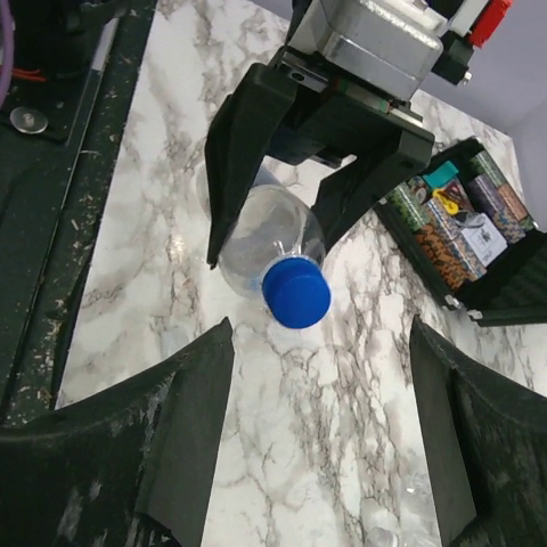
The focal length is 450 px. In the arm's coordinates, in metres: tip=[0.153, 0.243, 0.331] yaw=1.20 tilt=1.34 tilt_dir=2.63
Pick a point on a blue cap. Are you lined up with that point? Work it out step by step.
Blue cap: pixel (296, 293)
Going straight down, the gripper lands at: (140, 427)
Error right in the image ~ 0.014 m
Error up in the image ~ 0.034 m
Image right, in the arm's axes = (cos(yaw), sin(yaw)) = (cos(1.20), sin(1.20)) = (0.362, 0.932)
Image up, in the arm's axes = (-sin(yaw), cos(yaw)) = (-0.932, 0.362)
Move = error right * image right + error up * image up = 0.014 * (0.362, 0.932) + 0.034 * (-0.932, 0.362) = (-0.027, 0.025) m
New position = tip + move = (0.153, 0.243) + (-0.027, 0.025) = (0.126, 0.268) m
Distance to move = sqrt((-0.027)**2 + 0.025**2) = 0.037 m
Lined up (within 0.02 m)? 0.037 >= 0.02, so no
